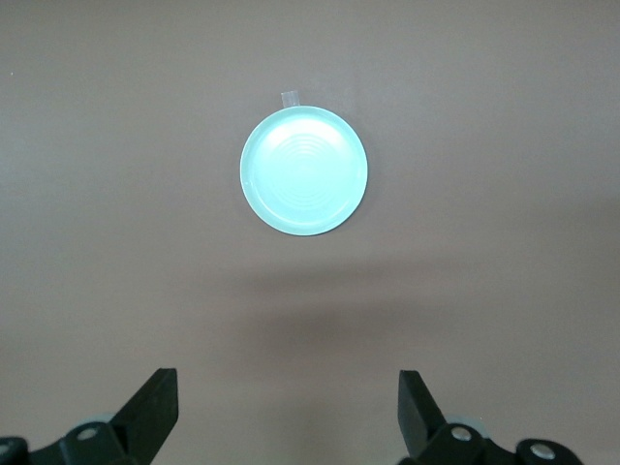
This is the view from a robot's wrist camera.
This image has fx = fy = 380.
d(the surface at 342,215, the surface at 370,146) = 107 millimeters
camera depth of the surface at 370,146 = 544 millimeters
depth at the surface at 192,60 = 533 millimeters
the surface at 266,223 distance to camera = 568 millimeters
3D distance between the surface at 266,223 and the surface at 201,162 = 133 millimeters
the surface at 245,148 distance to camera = 544 millimeters
